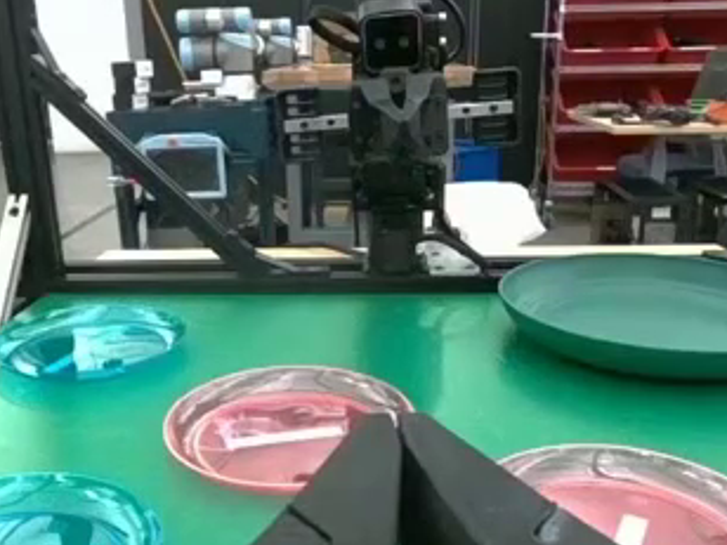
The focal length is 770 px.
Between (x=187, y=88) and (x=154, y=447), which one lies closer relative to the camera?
(x=154, y=447)

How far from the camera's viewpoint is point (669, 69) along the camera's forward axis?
398.4 cm

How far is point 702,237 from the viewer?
278.7 cm

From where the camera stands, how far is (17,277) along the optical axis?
712 mm

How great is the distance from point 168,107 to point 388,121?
2335 millimetres

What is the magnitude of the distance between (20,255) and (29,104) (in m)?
0.143

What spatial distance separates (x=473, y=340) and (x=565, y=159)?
3.231 m

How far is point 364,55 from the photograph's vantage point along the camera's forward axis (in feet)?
1.943

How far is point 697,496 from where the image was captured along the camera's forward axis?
0.405 meters

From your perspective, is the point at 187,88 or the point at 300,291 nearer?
the point at 300,291

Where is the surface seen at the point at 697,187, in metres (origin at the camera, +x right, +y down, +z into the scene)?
(1.210, -0.305, 2.867)

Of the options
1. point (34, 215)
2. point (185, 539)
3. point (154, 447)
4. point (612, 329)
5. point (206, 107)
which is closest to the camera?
point (185, 539)

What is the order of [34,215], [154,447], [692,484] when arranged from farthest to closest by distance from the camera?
1. [34,215]
2. [154,447]
3. [692,484]

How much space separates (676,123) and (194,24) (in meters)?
1.788

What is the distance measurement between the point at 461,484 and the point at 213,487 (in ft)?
1.204

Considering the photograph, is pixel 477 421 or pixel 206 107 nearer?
pixel 477 421

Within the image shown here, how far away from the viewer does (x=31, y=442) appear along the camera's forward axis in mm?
466

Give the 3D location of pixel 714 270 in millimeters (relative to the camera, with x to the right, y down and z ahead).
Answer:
(316, -1, 710)

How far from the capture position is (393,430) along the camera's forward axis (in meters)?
0.098

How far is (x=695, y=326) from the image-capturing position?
642 mm

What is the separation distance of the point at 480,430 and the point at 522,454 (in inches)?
2.00

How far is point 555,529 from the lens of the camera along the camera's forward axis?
70 mm

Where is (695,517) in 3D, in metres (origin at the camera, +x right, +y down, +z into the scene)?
(0.168, 0.125, 0.391)
